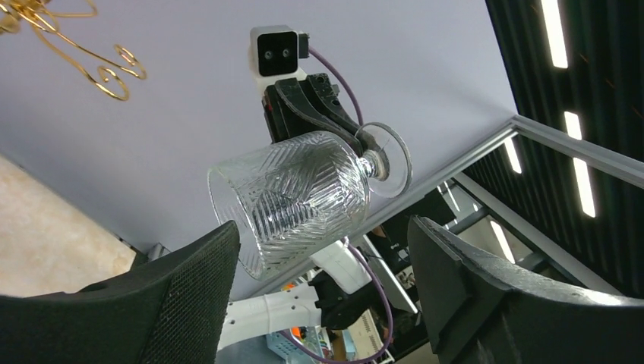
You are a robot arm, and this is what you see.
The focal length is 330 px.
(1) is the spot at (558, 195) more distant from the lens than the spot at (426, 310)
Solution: Yes.
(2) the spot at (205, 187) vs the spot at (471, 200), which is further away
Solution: The spot at (471, 200).
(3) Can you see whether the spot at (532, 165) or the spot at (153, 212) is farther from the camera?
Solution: The spot at (532, 165).
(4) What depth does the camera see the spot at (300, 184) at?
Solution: ~16.6cm.
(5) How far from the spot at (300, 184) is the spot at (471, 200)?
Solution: ~422.2cm.
